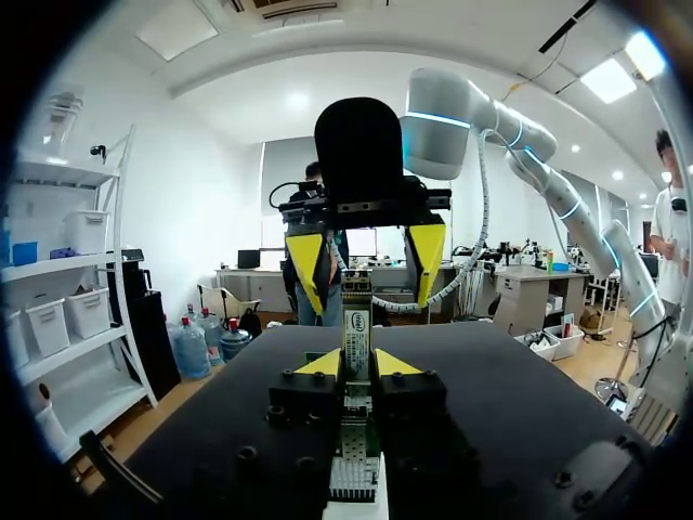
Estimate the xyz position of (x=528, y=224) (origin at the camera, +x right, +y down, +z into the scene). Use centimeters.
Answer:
(251.6, -58.9, 261.2)

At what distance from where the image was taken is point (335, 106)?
14.2cm

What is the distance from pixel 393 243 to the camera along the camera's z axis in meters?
2.98

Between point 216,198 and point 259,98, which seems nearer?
point 259,98

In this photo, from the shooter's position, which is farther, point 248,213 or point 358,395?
point 248,213

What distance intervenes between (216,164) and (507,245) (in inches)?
134.54

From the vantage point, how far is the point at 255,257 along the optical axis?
8.548ft

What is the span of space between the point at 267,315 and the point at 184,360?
174.3 centimetres

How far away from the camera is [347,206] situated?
0.575ft

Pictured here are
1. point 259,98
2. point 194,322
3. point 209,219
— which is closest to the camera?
point 194,322

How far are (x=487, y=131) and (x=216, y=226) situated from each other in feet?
9.67

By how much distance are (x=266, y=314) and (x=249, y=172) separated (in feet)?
7.11

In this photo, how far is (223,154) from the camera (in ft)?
7.89

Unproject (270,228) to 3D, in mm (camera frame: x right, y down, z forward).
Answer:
(-1258, -533, 3098)

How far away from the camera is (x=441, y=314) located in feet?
9.38

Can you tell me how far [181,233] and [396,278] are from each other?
2.60 meters

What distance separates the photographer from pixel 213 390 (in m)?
0.30

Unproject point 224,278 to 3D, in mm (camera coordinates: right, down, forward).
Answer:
(-1761, 186, 2661)

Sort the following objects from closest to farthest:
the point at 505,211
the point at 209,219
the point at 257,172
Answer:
1. the point at 209,219
2. the point at 505,211
3. the point at 257,172

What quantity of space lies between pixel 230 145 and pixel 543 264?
4487 millimetres

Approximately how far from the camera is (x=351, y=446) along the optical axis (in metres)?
0.10

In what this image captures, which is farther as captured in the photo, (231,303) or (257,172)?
(257,172)

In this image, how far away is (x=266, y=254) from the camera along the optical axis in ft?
10.16
